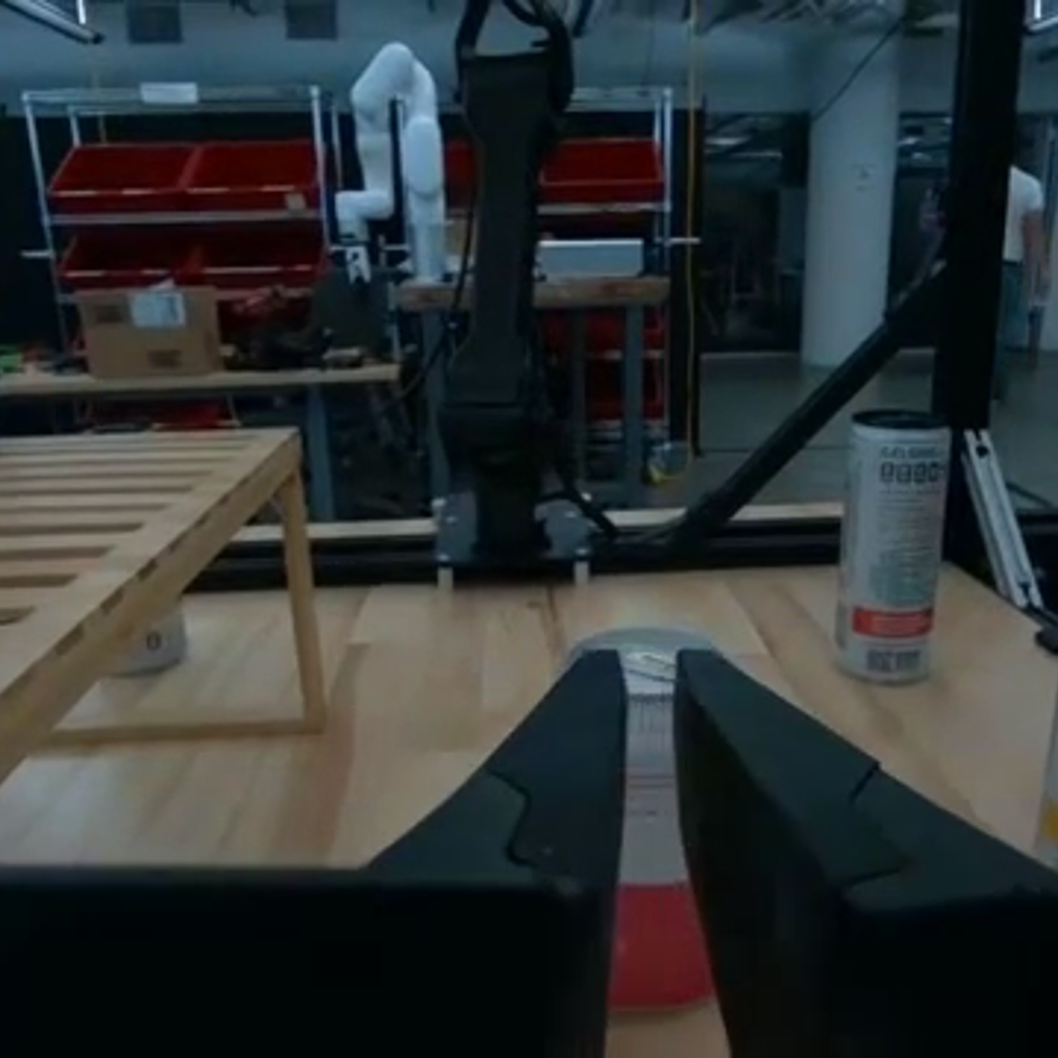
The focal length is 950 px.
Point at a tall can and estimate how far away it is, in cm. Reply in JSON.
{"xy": [894, 465], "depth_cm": 53.1}
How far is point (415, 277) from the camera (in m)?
2.88
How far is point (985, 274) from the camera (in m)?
0.72
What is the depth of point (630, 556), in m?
0.78
